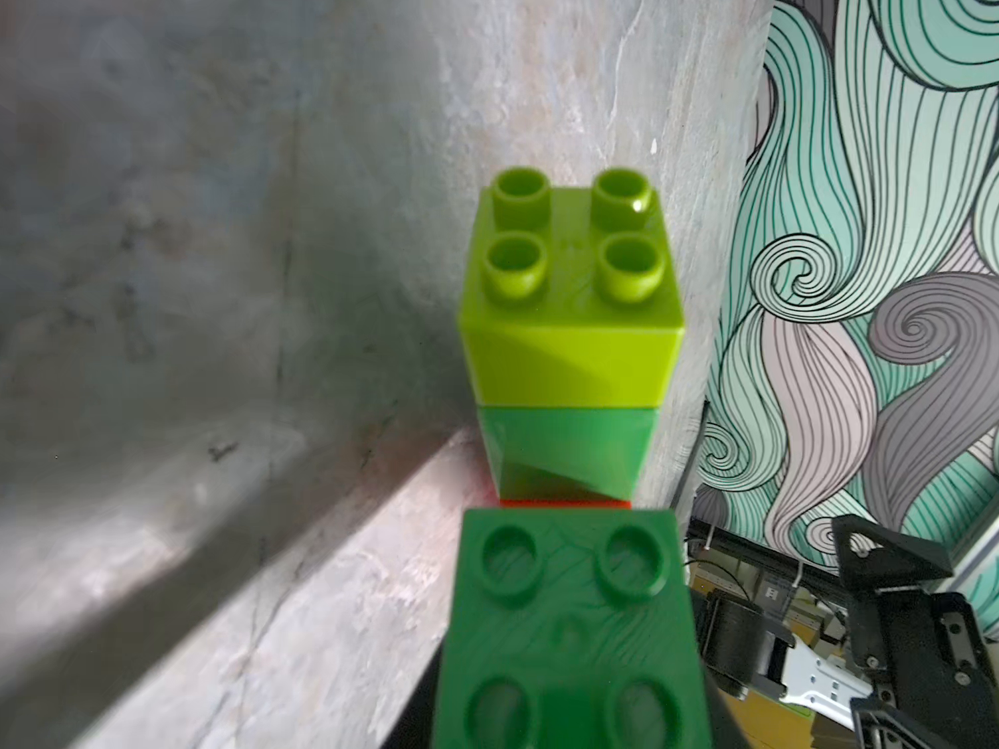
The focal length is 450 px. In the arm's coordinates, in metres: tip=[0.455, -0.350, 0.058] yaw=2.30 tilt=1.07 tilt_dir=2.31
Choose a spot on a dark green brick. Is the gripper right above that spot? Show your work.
Dark green brick: at (569, 629)
Going straight down, the gripper lands at: (401, 526)
Offset right in the image ≈ -0.022 m (measured in the arm's xy plane; from this camera angle, the point appears right of the landing spot)
Offset up in the image ≈ 0.033 m (measured in the arm's xy plane; from this camera angle, the point appears below the landing spot)
Image right, in the arm's axes = (cos(yaw), sin(yaw)) = (cos(2.30), sin(2.30)) = (-0.666, 0.746)
Image up, in the arm's axes = (-sin(yaw), cos(yaw)) = (-0.746, -0.666)
Move = offset right × image right + offset up × image up = -0.022 × (-0.666, 0.746) + 0.033 × (-0.746, -0.666) = (-0.010, -0.038) m
New position = tip + move = (0.455, -0.350) + (-0.010, -0.038) = (0.445, -0.388) m
Distance to move = √((-0.010)² + (-0.038)²) = 0.039 m
Lined up (within 0.02 m)? 0.039 ≥ 0.02, so no
